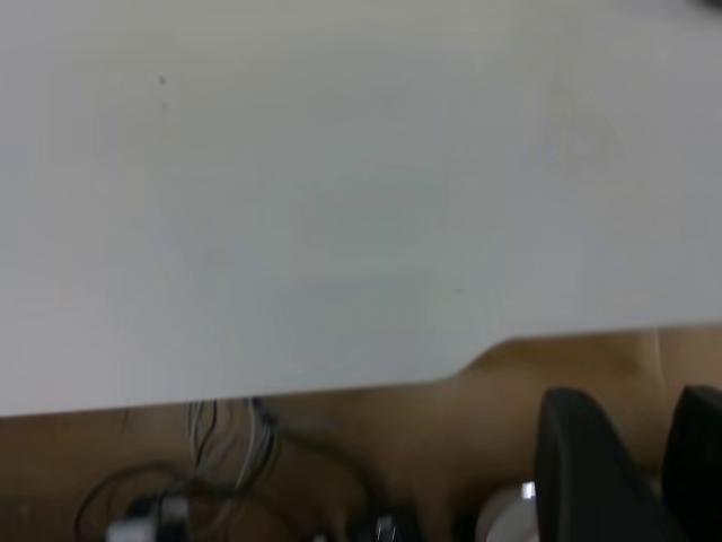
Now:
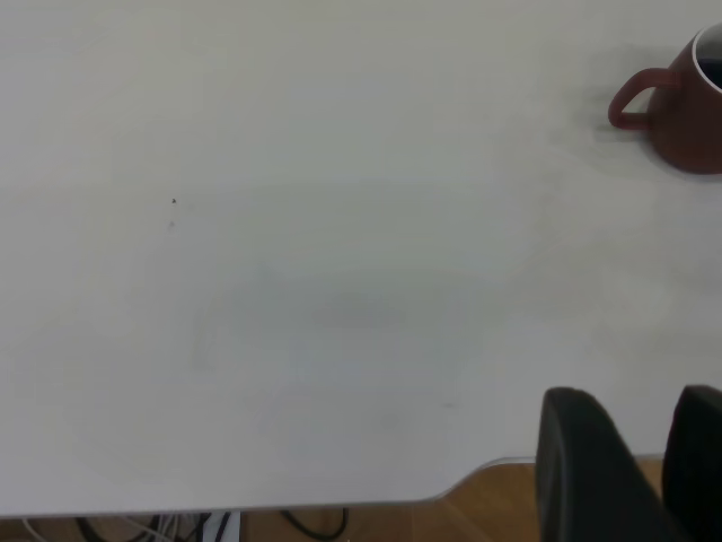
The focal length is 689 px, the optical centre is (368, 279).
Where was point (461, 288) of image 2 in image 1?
[471, 165]
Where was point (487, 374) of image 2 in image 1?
[498, 255]
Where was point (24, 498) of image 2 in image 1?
[67, 396]
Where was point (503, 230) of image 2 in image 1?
[515, 96]
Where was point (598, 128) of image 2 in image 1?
out of view
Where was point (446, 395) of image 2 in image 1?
[457, 279]
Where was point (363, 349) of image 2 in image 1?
[373, 236]
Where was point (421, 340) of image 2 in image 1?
[431, 224]
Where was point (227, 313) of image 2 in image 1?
[233, 206]
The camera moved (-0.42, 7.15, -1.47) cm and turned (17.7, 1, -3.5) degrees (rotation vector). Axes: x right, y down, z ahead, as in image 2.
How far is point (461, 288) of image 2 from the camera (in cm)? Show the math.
Same point in image 1: (471, 165)
Lens distortion: small
Corrected for the turn = (471, 165) rotated by (-17.7, -1, 3.5) degrees = (459, 386)
Shift in y = 386 - 288 = 98 px
Pixels from centre = 386 - 279 = 107 px
Depth = (focal length · move down - pixels from centre · move ahead) / shift = (689 · 7.15 - 107 · (-1.47)) / 98 = (4926.35 - (-157.29)) / 98 = 5083.64 / 98 = 51.9 cm
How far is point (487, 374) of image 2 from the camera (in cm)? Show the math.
Same point in image 1: (498, 255)
Lens distortion: small
Corrected for the turn = (498, 255) rotated by (-17.7, -1, 3.5) degrees = (485, 480)
Shift in y = 480 - 374 = 106 px
Pixels from centre = 480 - 279 = 201 px
Depth = (focal length · move down - pixels from centre · move ahead) / shift = (689 · 7.15 - 201 · (-1.47)) / 106 = (4926.35 - (-295.47)) / 106 = 5221.82 / 106 = 49.3 cm
